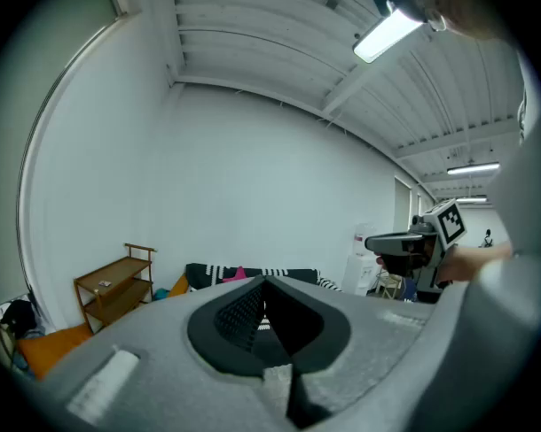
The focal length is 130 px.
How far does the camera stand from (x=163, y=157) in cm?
112.4

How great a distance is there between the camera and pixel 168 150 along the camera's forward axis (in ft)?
3.721

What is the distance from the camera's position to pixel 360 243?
5.484ft

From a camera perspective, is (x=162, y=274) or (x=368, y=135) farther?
(x=368, y=135)

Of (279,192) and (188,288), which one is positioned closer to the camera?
(188,288)

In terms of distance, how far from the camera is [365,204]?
1.889 metres

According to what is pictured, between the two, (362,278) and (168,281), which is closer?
(168,281)

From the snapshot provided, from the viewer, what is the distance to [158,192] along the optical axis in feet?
3.696

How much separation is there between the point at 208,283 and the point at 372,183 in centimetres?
277.0

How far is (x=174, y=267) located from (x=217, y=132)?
1539 mm

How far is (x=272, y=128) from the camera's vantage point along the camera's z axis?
1458 mm

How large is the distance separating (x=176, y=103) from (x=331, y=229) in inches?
100.31

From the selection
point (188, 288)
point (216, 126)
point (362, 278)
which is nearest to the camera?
point (188, 288)

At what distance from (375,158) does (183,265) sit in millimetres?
3350

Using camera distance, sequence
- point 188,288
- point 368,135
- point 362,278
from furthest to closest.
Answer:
point 368,135 > point 362,278 > point 188,288

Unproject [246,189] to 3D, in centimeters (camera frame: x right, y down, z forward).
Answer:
(-25.7, -27.6, 138.6)

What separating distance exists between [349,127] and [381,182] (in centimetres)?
121.3

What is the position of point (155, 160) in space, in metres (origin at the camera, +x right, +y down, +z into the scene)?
(-1.220, -0.577, 1.099)

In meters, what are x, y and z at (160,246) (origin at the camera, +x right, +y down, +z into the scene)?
(-1.132, 0.326, 1.142)

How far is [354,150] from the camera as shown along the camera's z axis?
1.833 meters

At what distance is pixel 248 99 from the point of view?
1.367 meters

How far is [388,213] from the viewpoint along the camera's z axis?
2105 millimetres

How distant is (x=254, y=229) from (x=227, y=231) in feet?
0.909
